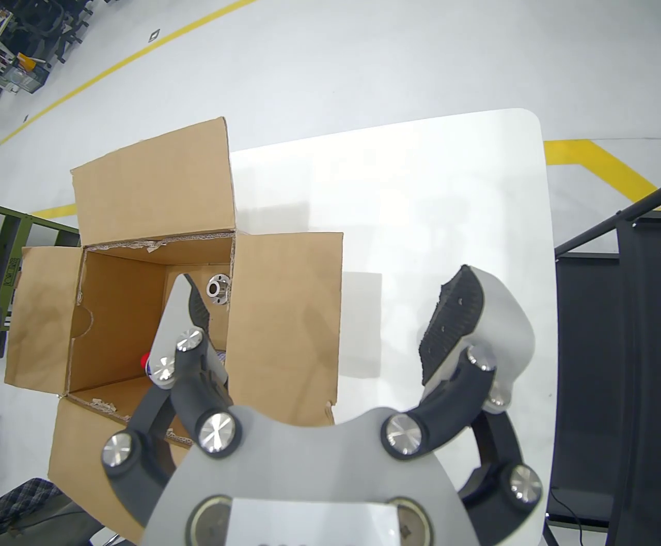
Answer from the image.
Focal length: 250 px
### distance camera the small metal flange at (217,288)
42.8 centimetres

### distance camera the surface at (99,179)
34.0 centimetres

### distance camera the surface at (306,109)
124.5 centimetres

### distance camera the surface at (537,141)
31.1 centimetres

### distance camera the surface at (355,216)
39.5 centimetres

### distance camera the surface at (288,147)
46.0 centimetres

